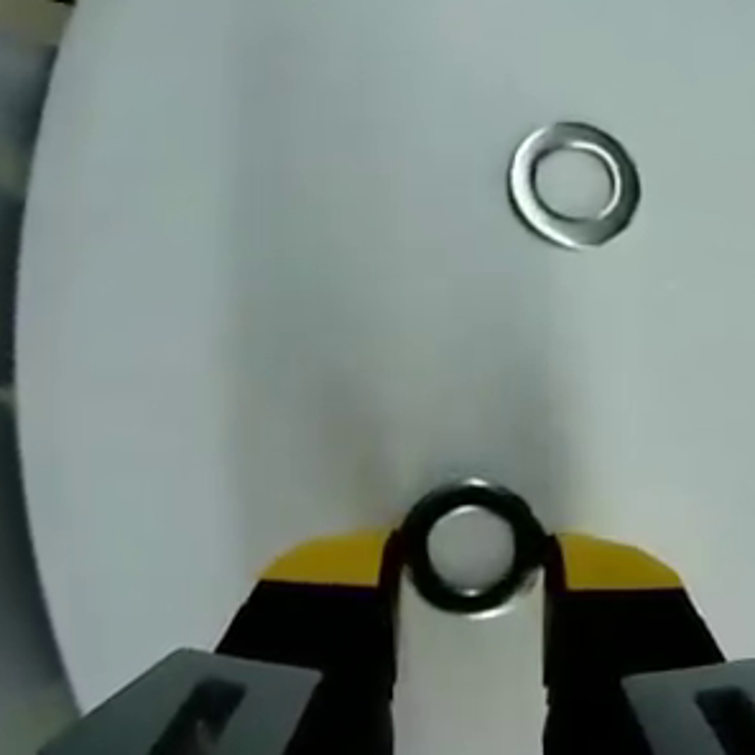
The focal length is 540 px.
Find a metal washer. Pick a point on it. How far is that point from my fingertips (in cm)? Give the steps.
Where the fingertips would meet: at (470, 550), depth ≈ 12.5 cm
Metal washer: at (572, 233), depth ≈ 13.4 cm
Ahead = object depth − fingertip depth = 13.4 − 12.5 = 0.9 cm
Right of the fingertips ≈ 2.6 cm
Down from the fingertips ≈ -7.9 cm
Distance = √(ahead² + right² + down²) = √(0.9² + 2.6² + (-7.9)²) = 8.4 cm
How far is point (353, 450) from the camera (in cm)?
12.6
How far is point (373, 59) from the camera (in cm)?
14.7
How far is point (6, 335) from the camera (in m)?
0.135
